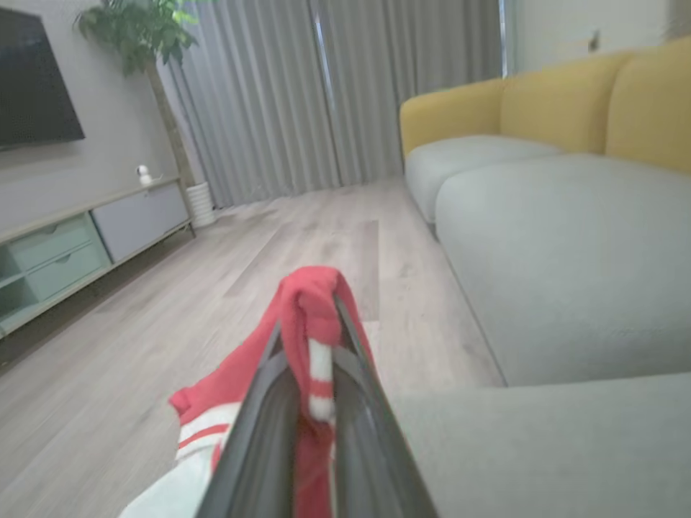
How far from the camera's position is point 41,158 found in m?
1.841

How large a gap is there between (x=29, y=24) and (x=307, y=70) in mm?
2090

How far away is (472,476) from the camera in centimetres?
26.5

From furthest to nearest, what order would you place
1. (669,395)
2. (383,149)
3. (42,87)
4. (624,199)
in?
(383,149), (42,87), (624,199), (669,395)

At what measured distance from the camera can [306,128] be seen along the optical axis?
3.455m

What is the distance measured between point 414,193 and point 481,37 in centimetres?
196.5

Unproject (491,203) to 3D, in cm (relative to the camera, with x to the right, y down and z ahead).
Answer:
(38.1, -14.4, 97.0)

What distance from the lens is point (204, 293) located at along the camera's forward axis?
1643 millimetres

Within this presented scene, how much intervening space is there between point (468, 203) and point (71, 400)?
4.528ft

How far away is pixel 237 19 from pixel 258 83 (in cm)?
54.5

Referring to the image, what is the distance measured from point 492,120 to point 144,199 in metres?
2.344

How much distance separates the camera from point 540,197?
2.965 feet

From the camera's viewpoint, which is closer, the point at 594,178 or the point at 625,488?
the point at 625,488

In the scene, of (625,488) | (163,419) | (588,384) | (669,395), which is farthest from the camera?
(163,419)

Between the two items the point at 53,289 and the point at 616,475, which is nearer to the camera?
the point at 616,475

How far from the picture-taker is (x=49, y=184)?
1876mm

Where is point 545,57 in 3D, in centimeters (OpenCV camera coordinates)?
(129.3, -130.7, 240.8)

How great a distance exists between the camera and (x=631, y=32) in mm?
1588

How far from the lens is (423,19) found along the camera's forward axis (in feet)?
10.118

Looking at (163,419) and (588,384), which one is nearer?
(588,384)

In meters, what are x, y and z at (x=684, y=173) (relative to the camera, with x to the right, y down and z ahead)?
(0.917, -0.233, 1.006)

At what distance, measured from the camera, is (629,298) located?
0.491 meters

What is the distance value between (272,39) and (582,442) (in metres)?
3.709
